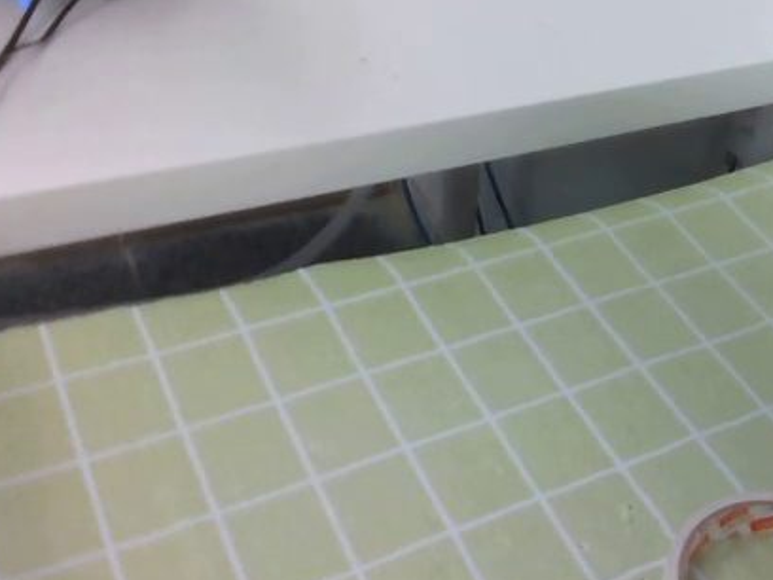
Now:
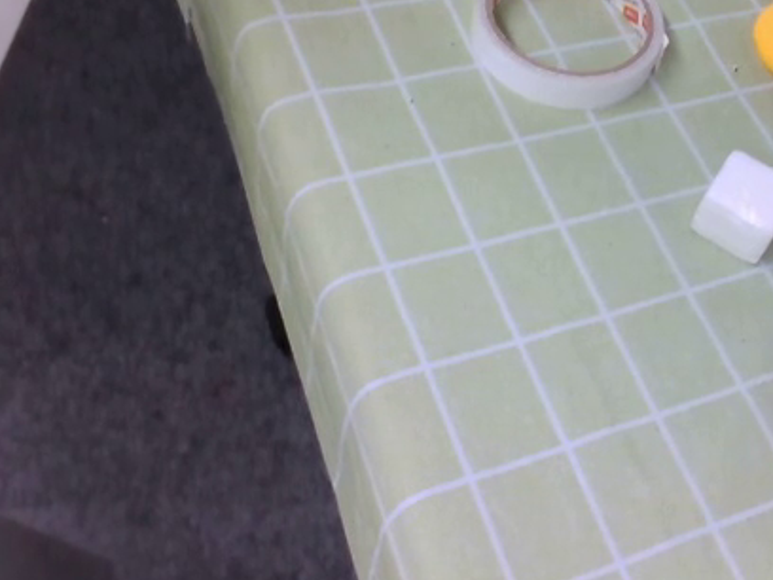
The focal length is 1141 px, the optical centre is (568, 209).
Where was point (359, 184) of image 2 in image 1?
out of view
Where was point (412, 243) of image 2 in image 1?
out of view
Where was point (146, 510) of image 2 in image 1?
out of view
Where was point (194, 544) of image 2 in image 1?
out of view
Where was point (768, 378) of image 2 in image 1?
out of view
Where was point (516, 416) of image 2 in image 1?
out of view
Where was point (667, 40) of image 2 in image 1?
out of view
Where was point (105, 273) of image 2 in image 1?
out of view
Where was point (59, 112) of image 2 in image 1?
out of view
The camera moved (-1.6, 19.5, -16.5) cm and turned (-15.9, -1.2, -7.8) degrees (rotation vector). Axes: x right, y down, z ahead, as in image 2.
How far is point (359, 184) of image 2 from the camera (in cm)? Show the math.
In image 1: out of view, so can't triangulate
Depth by eye ≈ 50.1 cm
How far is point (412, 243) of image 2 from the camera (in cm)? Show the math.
In image 1: out of view, so can't triangulate
Depth by eye ≈ 48.7 cm
